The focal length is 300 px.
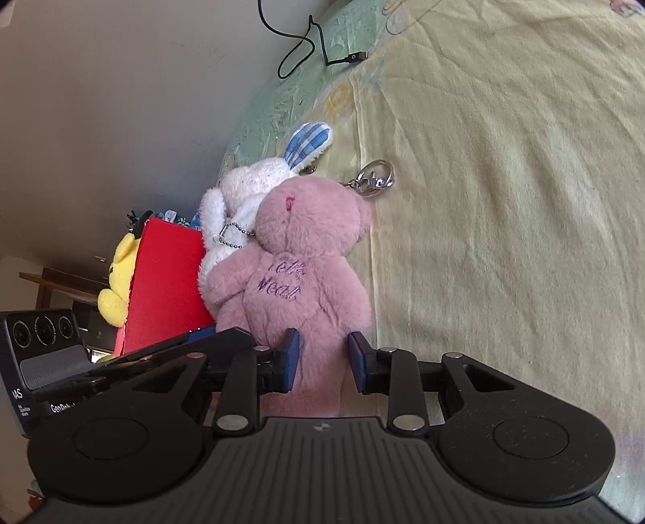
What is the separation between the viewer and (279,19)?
409 millimetres

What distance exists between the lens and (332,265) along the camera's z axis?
0.519ft

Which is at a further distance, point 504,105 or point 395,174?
point 395,174

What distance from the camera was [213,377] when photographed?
82mm

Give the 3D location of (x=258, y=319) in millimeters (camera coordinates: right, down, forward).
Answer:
(-35, 32, 157)

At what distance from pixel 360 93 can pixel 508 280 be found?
20.0 cm

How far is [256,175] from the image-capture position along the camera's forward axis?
0.766 feet

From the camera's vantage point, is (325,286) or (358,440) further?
(325,286)

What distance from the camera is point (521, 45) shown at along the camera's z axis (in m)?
0.100

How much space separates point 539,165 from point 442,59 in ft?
0.352

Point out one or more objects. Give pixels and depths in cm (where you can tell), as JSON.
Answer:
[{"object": "yellow plush", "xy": [117, 282], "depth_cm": 25.1}, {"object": "yellow bed sheet", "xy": [504, 202], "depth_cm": 10.6}, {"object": "metal keyring", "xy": [375, 179]}, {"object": "white plush rabbit", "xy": [250, 181], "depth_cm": 23.1}, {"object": "pink plush bear", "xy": [306, 258], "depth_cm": 16.1}]

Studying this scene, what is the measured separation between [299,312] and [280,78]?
18.88 inches

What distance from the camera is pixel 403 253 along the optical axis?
0.150m

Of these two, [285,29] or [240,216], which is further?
[285,29]

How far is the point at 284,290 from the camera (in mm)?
156

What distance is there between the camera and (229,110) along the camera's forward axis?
62.6 cm

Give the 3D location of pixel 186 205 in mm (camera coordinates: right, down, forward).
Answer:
(-514, -207, 1035)

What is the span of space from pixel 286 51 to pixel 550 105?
545 millimetres
